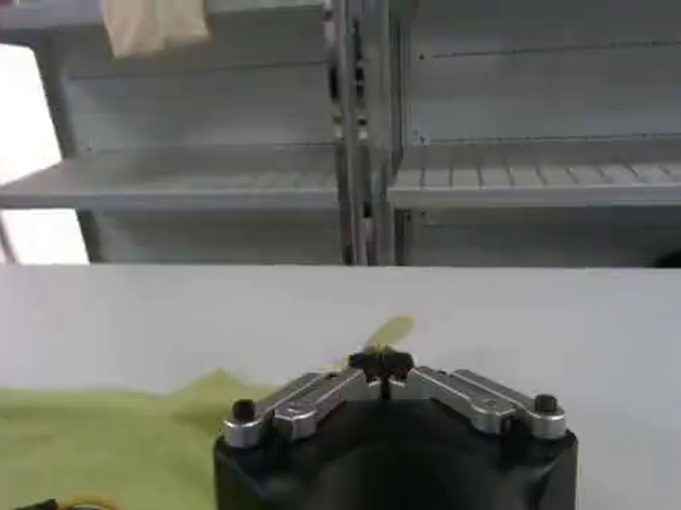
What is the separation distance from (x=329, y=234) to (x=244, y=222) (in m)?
0.251

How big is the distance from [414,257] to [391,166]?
0.412 metres

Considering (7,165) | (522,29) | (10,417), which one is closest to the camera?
(10,417)

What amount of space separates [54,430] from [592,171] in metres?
0.934

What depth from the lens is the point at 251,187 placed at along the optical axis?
0.960 metres

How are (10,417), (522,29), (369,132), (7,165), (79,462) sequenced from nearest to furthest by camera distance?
(79,462), (10,417), (369,132), (522,29), (7,165)

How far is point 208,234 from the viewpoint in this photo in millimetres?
1400

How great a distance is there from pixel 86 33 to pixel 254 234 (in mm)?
685

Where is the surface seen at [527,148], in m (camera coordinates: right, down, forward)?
(0.446, -0.252, 1.070)

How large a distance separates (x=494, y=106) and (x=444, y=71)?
0.488 ft

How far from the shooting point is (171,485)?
239 mm

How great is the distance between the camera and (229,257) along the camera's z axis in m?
1.416

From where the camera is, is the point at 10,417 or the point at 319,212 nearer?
the point at 10,417

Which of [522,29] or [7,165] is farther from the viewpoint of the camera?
[7,165]

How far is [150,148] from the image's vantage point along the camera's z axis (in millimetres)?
1365

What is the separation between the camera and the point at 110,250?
4.922 feet

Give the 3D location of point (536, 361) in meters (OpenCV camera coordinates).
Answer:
(0.132, 0.071, 0.300)

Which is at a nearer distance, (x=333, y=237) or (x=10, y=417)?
(x=10, y=417)

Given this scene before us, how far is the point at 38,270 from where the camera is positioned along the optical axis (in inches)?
19.86

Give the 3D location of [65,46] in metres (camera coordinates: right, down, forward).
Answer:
(-0.742, -0.564, 1.292)

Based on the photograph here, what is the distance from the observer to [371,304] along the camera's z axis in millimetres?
384

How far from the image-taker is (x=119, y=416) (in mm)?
291

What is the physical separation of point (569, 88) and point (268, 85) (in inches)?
29.44
